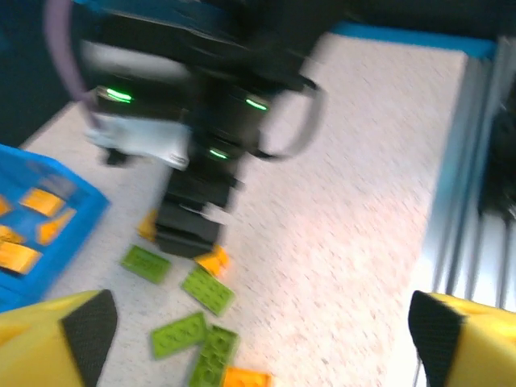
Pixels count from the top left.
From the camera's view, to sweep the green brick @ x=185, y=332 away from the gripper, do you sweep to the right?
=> no
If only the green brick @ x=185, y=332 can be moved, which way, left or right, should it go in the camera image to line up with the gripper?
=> right
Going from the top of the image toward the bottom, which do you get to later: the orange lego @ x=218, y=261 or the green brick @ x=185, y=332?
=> the green brick
